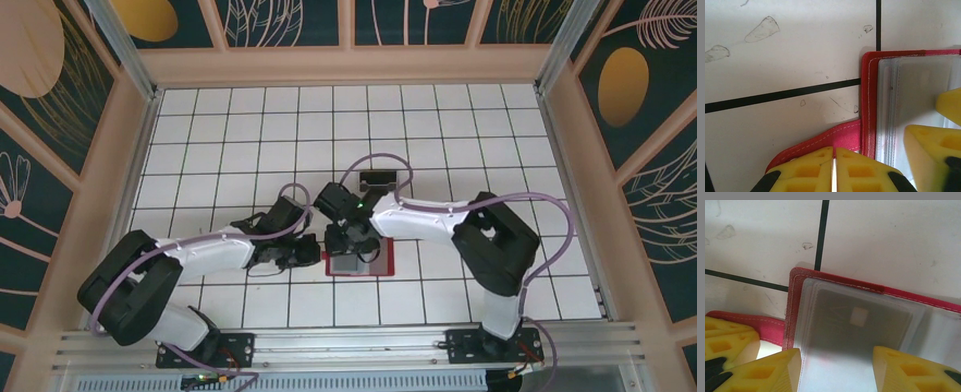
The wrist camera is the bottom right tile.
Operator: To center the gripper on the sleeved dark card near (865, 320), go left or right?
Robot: right
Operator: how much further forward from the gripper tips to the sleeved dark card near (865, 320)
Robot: ~0.011 m
